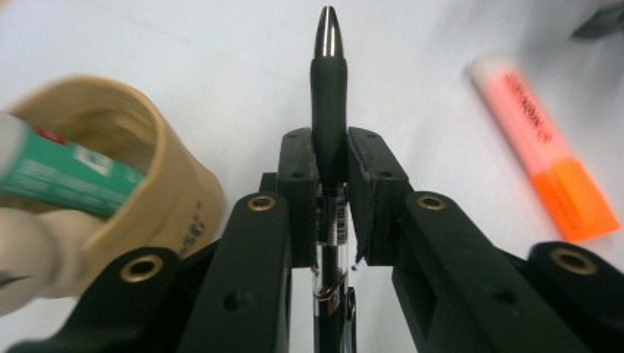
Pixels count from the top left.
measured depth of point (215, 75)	0.22 m
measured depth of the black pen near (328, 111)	0.10 m
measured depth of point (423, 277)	0.07 m
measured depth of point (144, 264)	0.06 m
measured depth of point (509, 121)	0.18 m
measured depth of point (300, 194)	0.08 m
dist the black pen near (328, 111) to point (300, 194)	0.03 m
